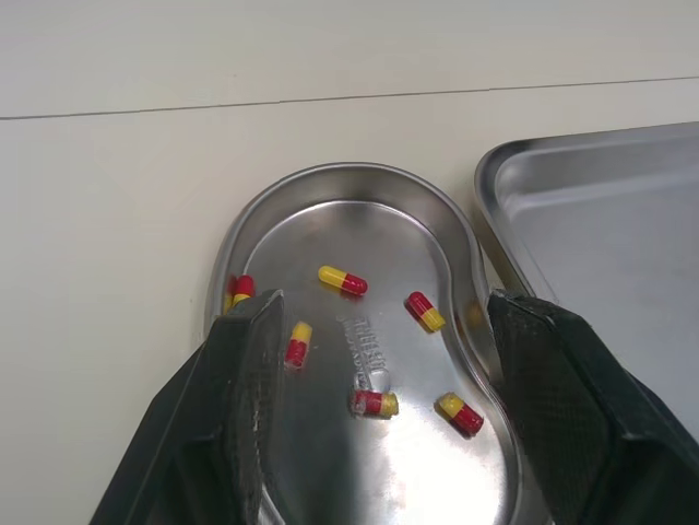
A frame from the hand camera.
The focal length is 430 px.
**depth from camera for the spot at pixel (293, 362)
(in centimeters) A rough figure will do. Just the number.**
17

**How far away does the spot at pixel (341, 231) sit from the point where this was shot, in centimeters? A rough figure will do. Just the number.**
21

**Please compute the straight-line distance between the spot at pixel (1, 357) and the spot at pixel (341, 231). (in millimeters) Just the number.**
142

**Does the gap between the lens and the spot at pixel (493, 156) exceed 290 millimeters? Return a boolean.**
false

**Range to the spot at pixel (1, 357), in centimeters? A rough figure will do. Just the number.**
15

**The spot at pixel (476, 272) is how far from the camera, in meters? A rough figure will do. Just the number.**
0.18

